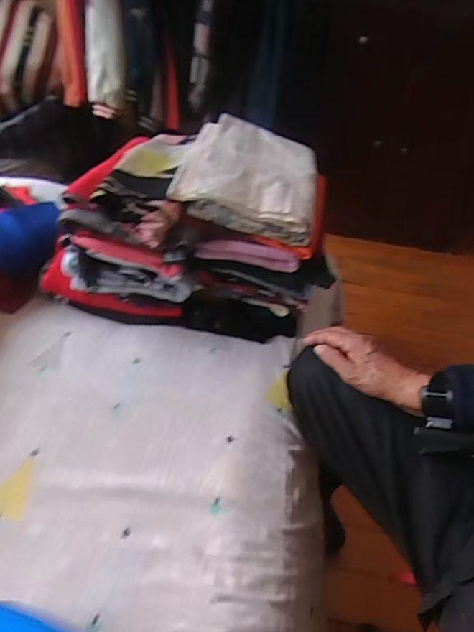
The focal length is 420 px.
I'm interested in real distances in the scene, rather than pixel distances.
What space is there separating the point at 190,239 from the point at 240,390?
244 millimetres

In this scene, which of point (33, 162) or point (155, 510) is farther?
point (33, 162)

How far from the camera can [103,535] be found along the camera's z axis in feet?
1.612

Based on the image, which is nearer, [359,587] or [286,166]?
[286,166]

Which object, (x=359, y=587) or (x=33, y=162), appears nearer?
(x=359, y=587)

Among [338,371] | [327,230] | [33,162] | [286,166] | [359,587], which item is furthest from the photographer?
[33,162]

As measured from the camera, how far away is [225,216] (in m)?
0.622

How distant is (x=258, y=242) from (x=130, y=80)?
126.0cm

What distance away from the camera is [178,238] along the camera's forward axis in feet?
2.016

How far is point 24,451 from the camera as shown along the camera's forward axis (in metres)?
0.554

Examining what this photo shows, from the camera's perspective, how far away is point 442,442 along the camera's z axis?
50.3cm

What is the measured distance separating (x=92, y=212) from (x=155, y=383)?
273 millimetres

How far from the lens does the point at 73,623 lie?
0.428 m

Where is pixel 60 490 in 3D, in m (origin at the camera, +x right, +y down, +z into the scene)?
(-0.219, 0.217, 0.520)

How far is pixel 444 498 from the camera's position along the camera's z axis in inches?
19.65

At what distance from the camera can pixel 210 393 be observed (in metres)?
0.646

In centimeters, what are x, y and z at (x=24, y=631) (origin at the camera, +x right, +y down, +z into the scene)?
(-17.4, 25.9, 34.3)

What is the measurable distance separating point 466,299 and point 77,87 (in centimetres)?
170.2

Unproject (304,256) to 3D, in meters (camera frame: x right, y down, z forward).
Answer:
(0.104, -0.093, 0.649)

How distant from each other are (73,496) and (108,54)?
5.068ft

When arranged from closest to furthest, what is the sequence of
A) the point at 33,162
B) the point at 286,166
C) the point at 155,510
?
1. the point at 155,510
2. the point at 286,166
3. the point at 33,162

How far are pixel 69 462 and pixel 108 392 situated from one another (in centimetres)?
11.8

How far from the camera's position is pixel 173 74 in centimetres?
156.8
